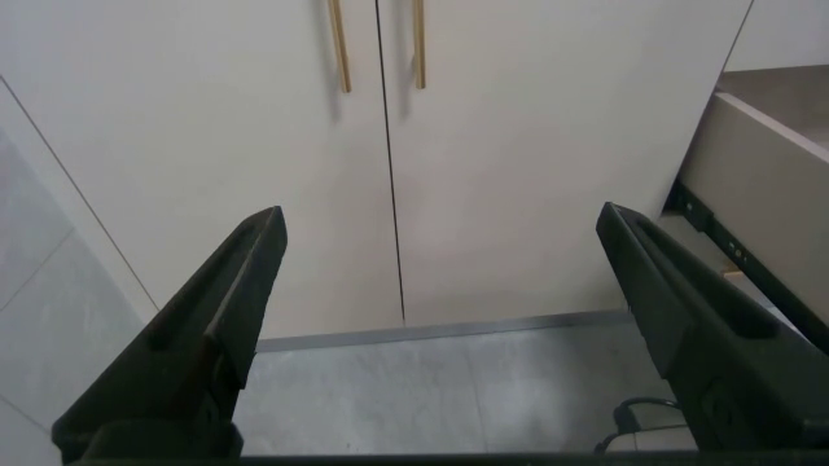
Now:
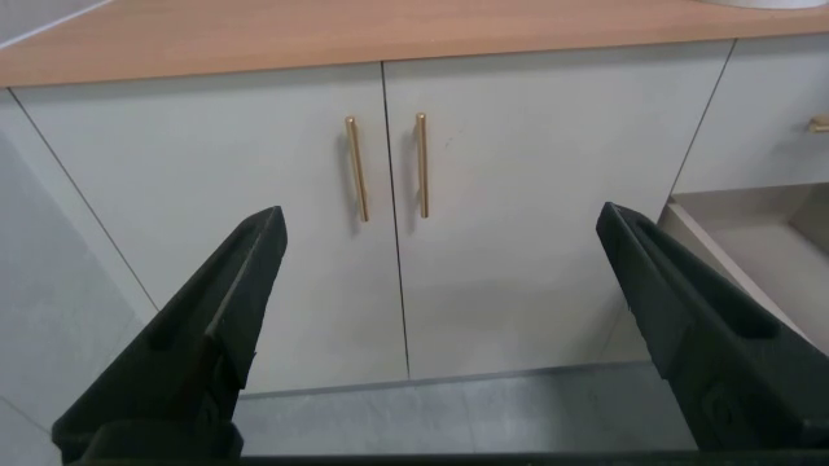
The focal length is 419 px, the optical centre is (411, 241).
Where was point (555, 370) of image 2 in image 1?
[570, 323]
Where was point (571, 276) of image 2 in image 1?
[596, 189]
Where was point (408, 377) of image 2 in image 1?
[404, 324]
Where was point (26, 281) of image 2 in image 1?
out of view
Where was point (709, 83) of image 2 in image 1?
out of view
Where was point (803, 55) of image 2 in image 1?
out of view
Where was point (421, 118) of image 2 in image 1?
out of view
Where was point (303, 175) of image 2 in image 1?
[271, 33]
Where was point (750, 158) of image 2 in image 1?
out of view
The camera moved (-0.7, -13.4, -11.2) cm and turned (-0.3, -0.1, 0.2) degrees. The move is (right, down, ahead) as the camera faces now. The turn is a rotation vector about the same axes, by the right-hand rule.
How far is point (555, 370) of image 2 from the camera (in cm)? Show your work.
Match in image 1: (570, 323)
Lens distortion: small
Corrected for the turn = (570, 323) rotated by (0.3, 0.1, -0.2) degrees = (571, 320)
Parallax in y = 320 − 370 = -50 px
Pixels from centre = 320 − 241 = 79 px
Depth = (focal length × move down − pixels from centre × move ahead) ÷ parallax = (419 × (-13.4) − 79 × (-11.2)) ÷ (-50) = (-5614.6 − (-884.8)) ÷ (-50) = -4729.8 ÷ (-50) = 94.6 cm
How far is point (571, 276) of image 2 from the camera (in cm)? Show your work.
Match in image 1: (596, 189)
Lens distortion: small
Corrected for the turn = (596, 189) rotated by (0.3, 0.1, -0.2) degrees = (597, 186)
Parallax in y = 186 − 276 = -90 px
Pixels from centre = 186 − 241 = -55 px
Depth = (focal length × move down − pixels from centre × move ahead) ÷ parallax = (419 × (-13.4) − (-55) × (-11.2)) ÷ (-90) = (-5614.6 − 616) ÷ (-90) = -6230.6 ÷ (-90) = 69.2 cm
